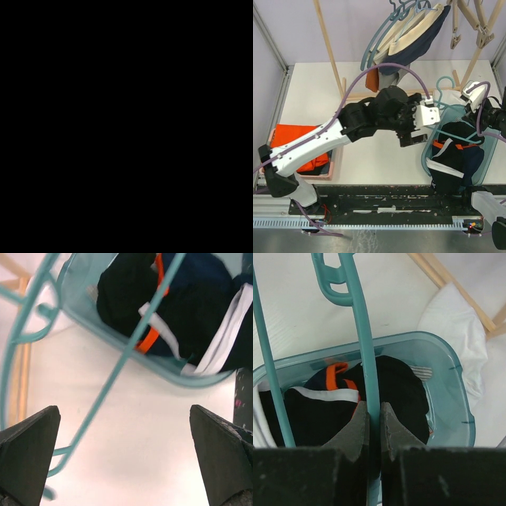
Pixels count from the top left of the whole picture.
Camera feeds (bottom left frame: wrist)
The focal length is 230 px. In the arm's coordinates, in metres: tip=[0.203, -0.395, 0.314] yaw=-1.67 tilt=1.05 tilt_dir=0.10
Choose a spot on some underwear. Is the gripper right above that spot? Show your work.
Underwear: at (200, 311)
Where the gripper would land: (178, 410)
Gap right in the picture ~ 0.050 m
Gap up in the picture ~ 0.145 m
Picture right, in the arm's axes = (cos(yaw), sin(yaw)) = (cos(-1.67), sin(-1.67)) = (-0.099, -0.995)
Picture up, in the arm's axes = (-sin(yaw), cos(yaw)) = (0.995, -0.099)
Move = gap right * picture right + gap up * picture up = 0.050 * (-0.099, -0.995) + 0.145 * (0.995, -0.099) = (0.139, -0.064) m
New position = tip + move = (0.203, -0.395) + (0.139, -0.064) = (0.342, -0.459) m
Distance to move = sqrt(0.139**2 + (-0.064)**2) = 0.153 m
Lined up (within 0.02 m)? 0.153 >= 0.02, so no
